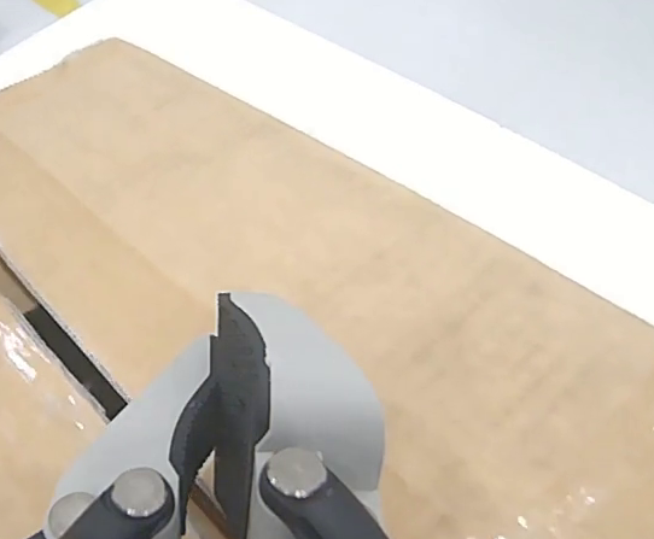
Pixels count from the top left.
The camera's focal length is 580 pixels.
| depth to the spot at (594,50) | 60.5 inches |
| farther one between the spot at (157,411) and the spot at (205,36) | the spot at (205,36) |
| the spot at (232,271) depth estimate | 7.0 inches |
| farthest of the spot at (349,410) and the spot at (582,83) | the spot at (582,83) |
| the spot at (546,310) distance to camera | 6.7 inches |
